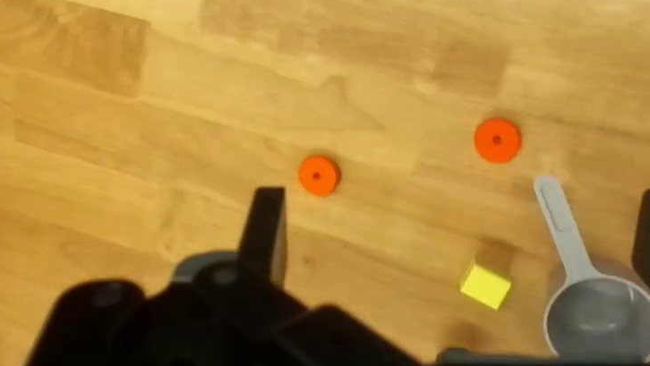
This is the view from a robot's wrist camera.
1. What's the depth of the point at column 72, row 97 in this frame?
Around 637 millimeters
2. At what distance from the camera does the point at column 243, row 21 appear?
Around 569 millimeters
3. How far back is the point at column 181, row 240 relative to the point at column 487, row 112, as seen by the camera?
Around 111 millimeters
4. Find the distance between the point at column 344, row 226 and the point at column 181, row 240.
Around 166 millimeters
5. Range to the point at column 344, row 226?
Around 602 millimeters
